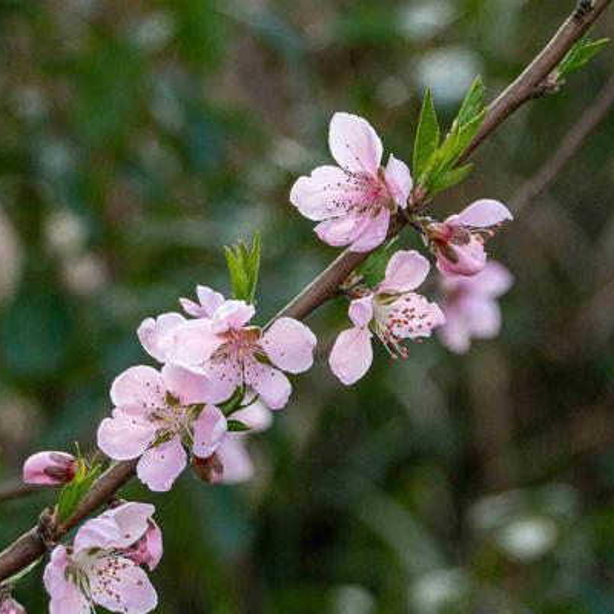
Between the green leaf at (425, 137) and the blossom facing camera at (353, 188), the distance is 2.7 cm.
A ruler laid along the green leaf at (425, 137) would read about 2.2 cm.
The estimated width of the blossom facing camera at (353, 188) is 3.3 cm.
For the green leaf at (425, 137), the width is 0.6 cm.
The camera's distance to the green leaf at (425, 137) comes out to 43.4 cm.
